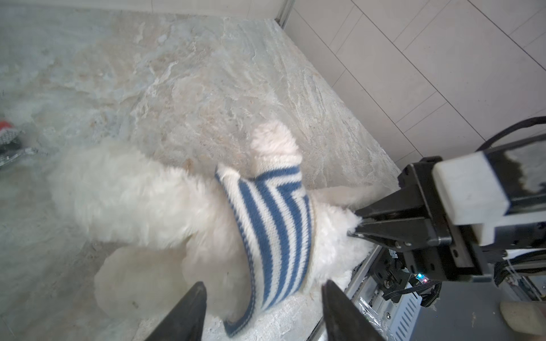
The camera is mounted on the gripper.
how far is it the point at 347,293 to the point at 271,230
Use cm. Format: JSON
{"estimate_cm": 29.3}
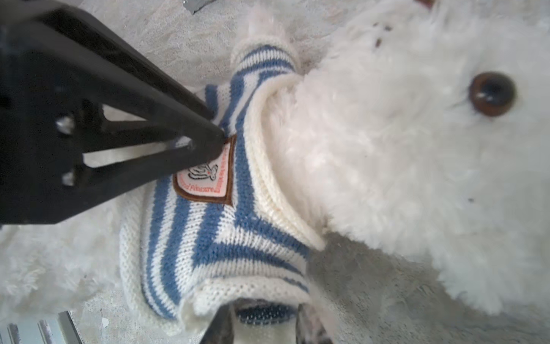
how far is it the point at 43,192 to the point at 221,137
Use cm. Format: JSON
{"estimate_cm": 7.1}
